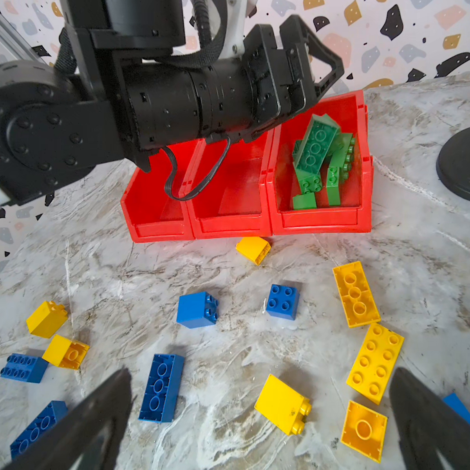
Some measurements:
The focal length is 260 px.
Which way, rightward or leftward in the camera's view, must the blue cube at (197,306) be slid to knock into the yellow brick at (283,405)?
Rightward
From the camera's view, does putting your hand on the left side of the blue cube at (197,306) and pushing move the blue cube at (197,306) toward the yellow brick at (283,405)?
Yes
